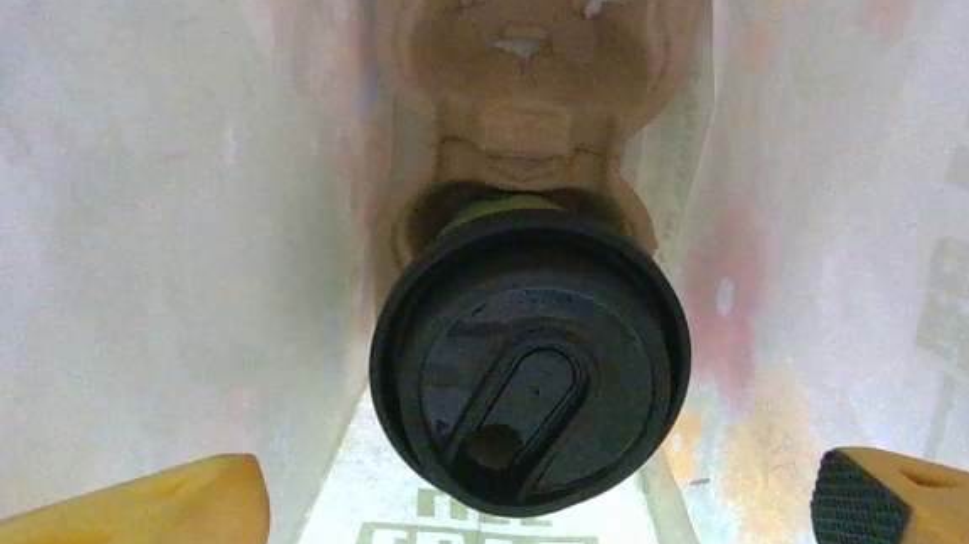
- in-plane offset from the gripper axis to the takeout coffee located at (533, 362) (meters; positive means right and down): -0.001, 0.032
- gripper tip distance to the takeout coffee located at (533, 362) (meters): 0.078
